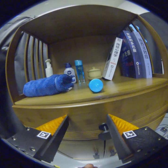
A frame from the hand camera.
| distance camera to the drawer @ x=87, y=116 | 0.139 m. |
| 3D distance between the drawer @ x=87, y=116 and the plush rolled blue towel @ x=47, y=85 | 0.145 m. |
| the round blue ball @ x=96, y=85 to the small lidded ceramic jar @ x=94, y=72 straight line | 0.232 m. |
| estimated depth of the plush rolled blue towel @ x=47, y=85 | 0.202 m. |
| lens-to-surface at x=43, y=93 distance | 0.207 m. |
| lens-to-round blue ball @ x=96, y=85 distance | 0.162 m. |
